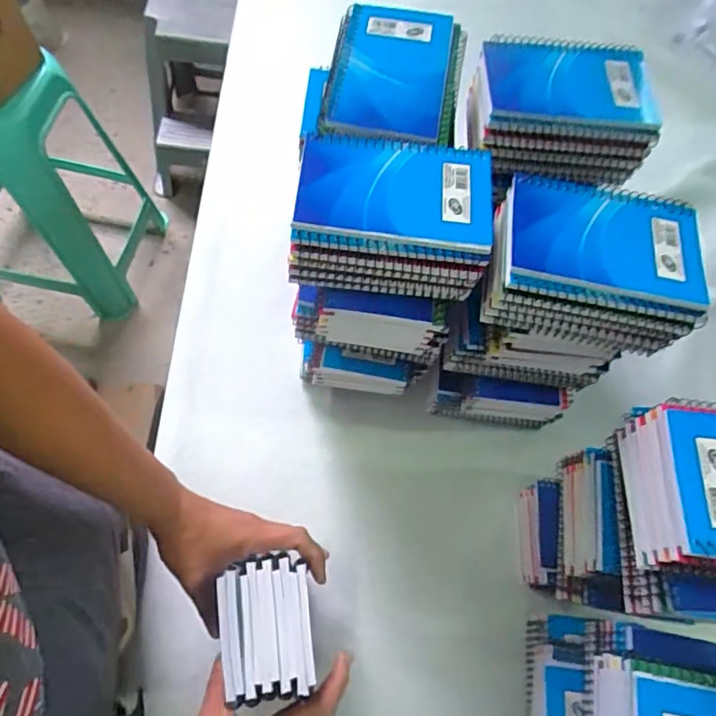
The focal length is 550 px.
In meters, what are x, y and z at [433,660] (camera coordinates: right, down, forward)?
(0.070, 0.280, 0.514)

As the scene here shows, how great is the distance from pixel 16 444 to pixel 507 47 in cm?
45.7

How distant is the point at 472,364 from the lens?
19.39 inches

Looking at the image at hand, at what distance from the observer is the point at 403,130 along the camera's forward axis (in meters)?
0.39

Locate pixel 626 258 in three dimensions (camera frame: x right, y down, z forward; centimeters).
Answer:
(17.7, -6.5, 36.6)

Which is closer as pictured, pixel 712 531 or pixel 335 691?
pixel 712 531

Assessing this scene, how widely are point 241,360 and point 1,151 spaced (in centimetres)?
79.8

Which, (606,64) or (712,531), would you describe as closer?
(712,531)

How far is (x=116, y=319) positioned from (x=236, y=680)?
1.33 m

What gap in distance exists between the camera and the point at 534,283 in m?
0.35

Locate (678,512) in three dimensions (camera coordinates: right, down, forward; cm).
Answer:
(17.7, 8.5, 30.7)

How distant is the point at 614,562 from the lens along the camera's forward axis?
1.285ft

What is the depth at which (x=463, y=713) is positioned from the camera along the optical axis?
1.620ft

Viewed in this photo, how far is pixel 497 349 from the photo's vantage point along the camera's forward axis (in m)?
0.44

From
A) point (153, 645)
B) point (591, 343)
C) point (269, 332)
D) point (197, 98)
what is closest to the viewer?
point (591, 343)

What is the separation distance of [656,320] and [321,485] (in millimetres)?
355

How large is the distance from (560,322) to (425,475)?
264 mm

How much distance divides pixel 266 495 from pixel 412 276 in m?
0.30

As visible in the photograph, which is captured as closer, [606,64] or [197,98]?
[606,64]

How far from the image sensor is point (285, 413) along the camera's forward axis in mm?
600

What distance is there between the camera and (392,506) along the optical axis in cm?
57.4

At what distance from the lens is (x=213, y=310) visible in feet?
2.24

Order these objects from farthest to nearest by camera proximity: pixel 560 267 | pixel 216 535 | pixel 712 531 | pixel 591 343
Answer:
pixel 216 535 → pixel 591 343 → pixel 560 267 → pixel 712 531
